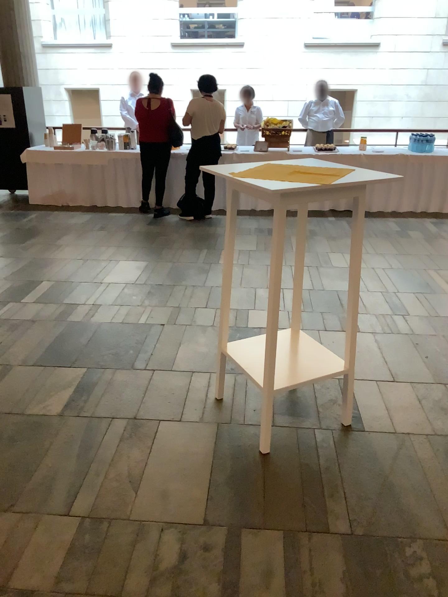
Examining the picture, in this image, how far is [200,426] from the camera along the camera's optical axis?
238 centimetres

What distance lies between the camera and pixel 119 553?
1.72m

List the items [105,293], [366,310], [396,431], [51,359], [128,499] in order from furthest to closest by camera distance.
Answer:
[105,293]
[366,310]
[51,359]
[396,431]
[128,499]

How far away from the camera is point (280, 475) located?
2.08 meters

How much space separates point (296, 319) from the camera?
2.45 m

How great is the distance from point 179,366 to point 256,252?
2150 mm

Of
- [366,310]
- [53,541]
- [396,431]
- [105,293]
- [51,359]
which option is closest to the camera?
[53,541]

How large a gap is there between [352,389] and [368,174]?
1.14m

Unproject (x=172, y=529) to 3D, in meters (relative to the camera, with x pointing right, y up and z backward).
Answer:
(-0.19, -0.85, -1.81)

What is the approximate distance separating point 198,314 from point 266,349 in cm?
156

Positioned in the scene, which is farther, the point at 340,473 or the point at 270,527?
the point at 340,473

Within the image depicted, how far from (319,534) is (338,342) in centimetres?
168

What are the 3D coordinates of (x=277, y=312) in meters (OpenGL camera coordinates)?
(0.23, -0.07, -2.16)

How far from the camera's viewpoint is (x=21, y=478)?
2055mm

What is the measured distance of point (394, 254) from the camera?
4.84 m

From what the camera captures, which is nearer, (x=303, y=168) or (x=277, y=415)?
(x=303, y=168)

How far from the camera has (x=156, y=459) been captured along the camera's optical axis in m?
2.17

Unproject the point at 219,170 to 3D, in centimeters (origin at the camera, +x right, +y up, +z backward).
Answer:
(-2, 54, -211)

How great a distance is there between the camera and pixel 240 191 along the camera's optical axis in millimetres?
1961

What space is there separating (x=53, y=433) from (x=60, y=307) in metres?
1.51

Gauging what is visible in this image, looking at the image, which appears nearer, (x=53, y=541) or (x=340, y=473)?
(x=53, y=541)

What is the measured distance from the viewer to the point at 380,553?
1.73m

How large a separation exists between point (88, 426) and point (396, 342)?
76.0 inches
